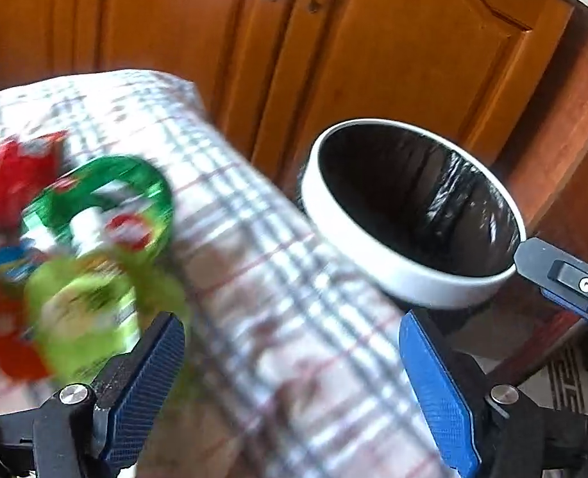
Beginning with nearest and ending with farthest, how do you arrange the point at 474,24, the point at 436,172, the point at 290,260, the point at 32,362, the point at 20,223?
the point at 32,362 → the point at 20,223 → the point at 290,260 → the point at 436,172 → the point at 474,24

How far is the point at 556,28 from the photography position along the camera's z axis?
48.7 cm

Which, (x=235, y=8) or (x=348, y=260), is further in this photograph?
(x=235, y=8)

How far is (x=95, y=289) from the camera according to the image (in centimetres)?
14.8

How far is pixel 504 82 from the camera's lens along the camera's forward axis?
1.892 ft

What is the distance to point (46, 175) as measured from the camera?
19.0 centimetres

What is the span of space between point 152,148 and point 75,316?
0.175m

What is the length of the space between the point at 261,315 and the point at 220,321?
2.4 centimetres

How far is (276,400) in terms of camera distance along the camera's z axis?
0.180 m

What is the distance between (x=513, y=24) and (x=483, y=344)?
0.698m

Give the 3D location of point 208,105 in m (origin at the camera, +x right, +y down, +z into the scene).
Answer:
(-0.168, -0.262, 0.738)

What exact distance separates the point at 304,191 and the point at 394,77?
17.21 inches

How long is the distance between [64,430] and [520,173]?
825 millimetres

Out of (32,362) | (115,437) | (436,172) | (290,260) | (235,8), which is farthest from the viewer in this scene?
(235,8)

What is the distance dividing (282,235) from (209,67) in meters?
0.559

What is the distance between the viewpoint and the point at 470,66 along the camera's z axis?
1.906ft

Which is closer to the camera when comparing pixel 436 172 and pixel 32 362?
pixel 32 362

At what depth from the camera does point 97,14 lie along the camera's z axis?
0.637 meters

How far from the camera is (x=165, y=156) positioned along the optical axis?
28.1cm

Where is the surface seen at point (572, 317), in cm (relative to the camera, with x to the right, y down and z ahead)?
(34.8, 10.4, 40.0)

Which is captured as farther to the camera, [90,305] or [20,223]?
[20,223]

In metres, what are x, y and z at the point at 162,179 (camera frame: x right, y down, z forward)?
(-0.075, -0.033, 0.215)

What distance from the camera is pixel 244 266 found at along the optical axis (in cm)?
23.6
